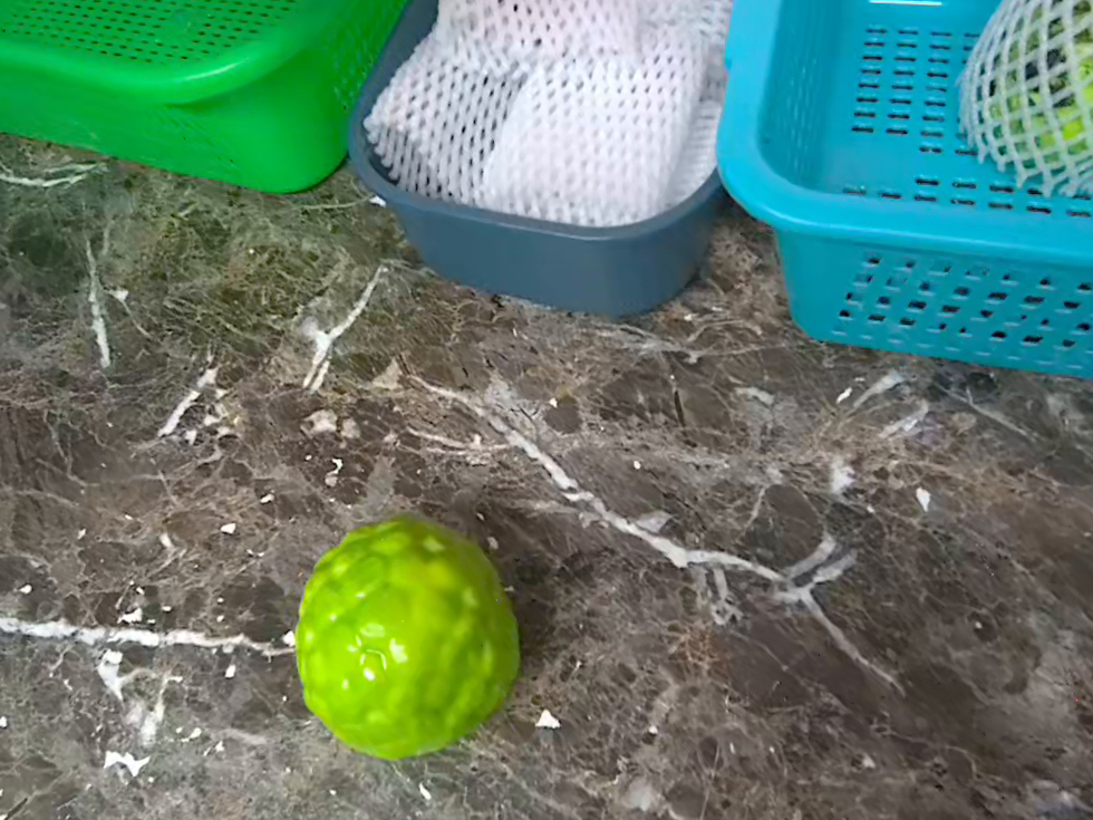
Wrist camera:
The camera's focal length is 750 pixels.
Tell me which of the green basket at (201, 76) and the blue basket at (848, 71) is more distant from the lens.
The blue basket.

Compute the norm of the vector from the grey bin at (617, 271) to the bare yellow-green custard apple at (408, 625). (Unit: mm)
157 millimeters.

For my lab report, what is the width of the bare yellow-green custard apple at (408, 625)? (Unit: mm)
69 millimeters.

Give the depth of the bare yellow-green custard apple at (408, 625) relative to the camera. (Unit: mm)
226 millimeters.

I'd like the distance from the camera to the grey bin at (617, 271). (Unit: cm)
30.0 centimeters.

